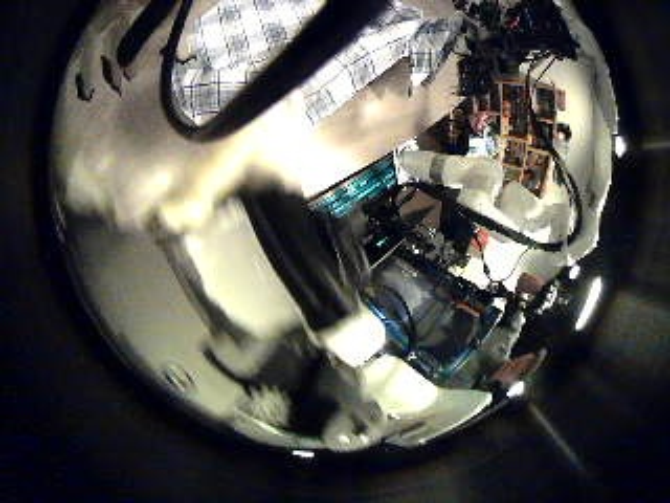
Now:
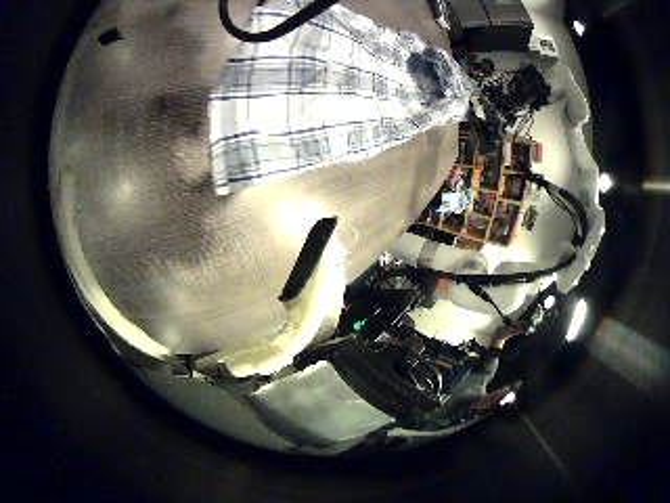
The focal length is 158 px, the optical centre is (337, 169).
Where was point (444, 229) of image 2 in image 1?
hidden
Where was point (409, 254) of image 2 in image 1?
[420, 166]
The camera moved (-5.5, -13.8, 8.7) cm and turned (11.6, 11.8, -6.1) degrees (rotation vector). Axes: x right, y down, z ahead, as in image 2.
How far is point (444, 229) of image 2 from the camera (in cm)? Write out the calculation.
Same point in image 1: hidden, so can't triangulate
Estimated depth ≈ 209.9 cm
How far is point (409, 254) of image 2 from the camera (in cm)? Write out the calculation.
Same point in image 1: (420, 166)
Lens distortion: too large to triangulate
Estimated depth ≈ 40.3 cm
